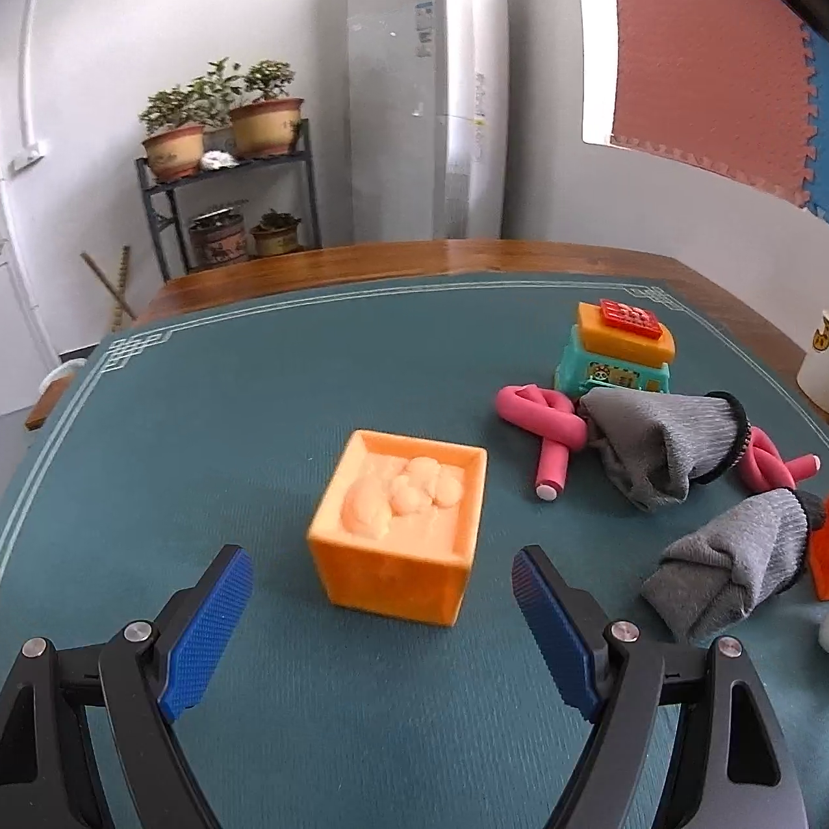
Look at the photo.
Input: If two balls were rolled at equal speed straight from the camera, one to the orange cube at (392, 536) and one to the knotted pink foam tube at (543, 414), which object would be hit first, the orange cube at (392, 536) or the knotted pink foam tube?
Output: the orange cube
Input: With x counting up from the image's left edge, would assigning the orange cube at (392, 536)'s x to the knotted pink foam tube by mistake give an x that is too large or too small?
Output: too small
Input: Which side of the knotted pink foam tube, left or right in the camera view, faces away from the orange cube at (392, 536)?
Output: right
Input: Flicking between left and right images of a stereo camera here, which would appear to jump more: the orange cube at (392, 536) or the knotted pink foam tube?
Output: the orange cube
